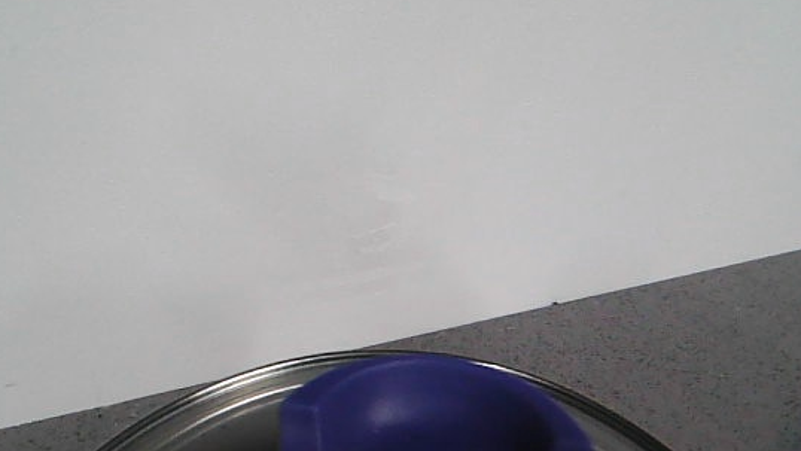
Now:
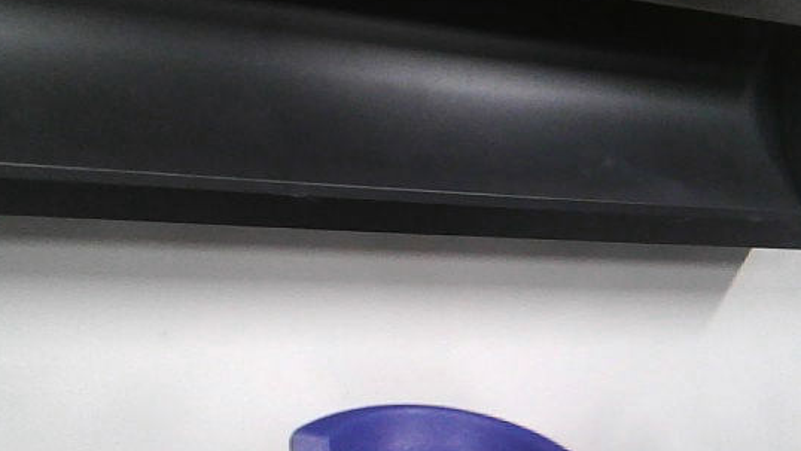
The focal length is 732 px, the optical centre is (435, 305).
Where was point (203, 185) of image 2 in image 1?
out of view
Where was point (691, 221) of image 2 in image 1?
out of view
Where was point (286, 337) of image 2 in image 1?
out of view
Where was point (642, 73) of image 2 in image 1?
out of view
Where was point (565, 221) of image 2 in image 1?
out of view
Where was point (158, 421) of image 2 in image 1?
out of view
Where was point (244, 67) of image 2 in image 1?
out of view
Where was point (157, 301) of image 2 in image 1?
out of view
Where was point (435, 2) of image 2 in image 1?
out of view
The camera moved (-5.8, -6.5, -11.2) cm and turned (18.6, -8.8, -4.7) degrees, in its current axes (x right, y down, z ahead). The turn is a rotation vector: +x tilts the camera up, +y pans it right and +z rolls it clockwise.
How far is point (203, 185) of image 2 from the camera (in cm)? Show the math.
Same point in image 1: out of view, so can't triangulate
Depth ≈ 31.4 cm
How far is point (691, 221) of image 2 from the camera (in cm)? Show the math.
Same point in image 1: out of view, so can't triangulate
Depth ≈ 39.1 cm
